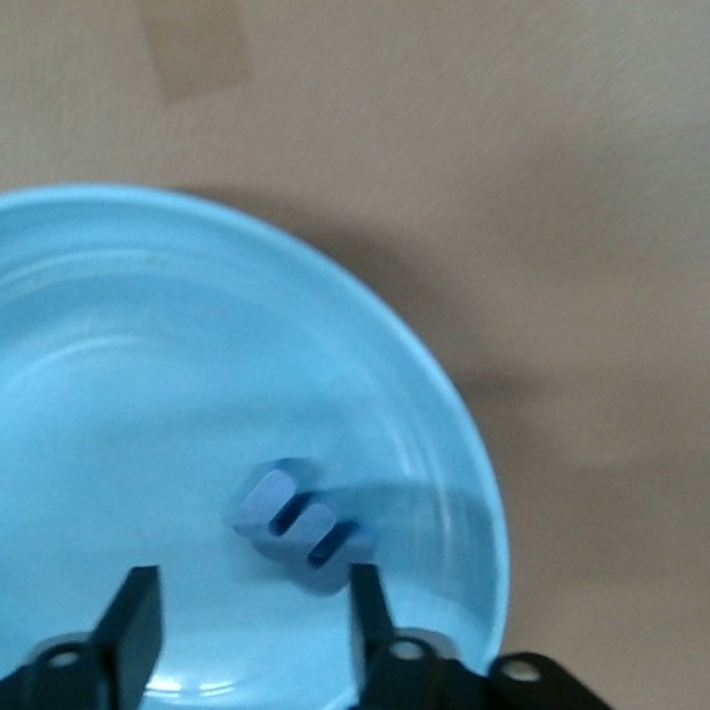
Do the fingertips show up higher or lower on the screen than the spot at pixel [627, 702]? In the photo, the fingertips appear higher than the spot at pixel [627, 702].
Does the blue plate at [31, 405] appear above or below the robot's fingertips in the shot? The blue plate at [31, 405] appears above the robot's fingertips in the shot.
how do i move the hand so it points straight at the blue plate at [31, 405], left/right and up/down Correction is 63 mm left and 48 mm up.
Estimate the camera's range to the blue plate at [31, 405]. 175 mm, roughly.
